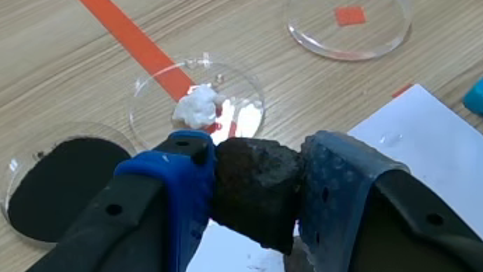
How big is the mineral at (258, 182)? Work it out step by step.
True size ≈ 2.7 cm
Edges: (254, 240), (261, 141)
Apparent size = √((261 - 254)² + (240 - 141)²) = 99 px
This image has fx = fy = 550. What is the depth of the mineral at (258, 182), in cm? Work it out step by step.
Distance = focal length · true size / apparent size = 550 · 2.7 / 99 = 15.0 cm
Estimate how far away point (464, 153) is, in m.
0.333
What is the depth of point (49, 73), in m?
0.401
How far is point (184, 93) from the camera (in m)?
0.379
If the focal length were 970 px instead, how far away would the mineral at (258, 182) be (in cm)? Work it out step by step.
Distance = focal length · true size / apparent size = 970 · 2.7 / 99 = 26.5 cm
